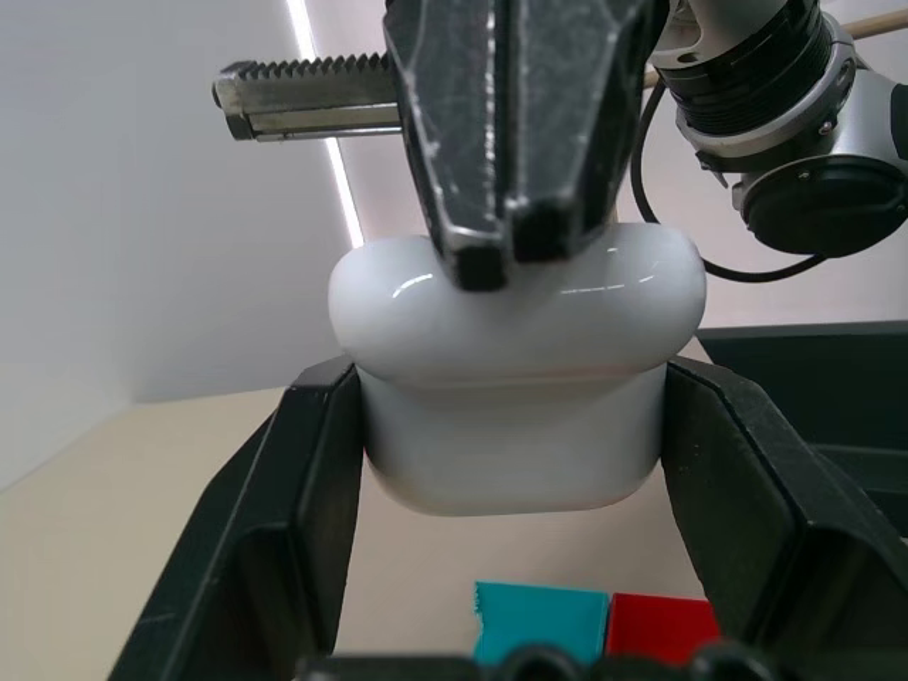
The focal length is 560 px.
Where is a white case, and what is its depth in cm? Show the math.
Position in the image: (518, 378)
Endpoints: (361, 381), (666, 362)
Size in the image = sqrt((666 - 361)^2 + (381 - 362)^2) = 306 px
Actual size: about 4.4 cm
Depth = focal length * actual size / size in the image = 560 * 4.4 / 306 = 8.1 cm
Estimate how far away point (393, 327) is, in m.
0.070
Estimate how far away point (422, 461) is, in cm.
8.9
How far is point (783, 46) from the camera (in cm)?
21.1
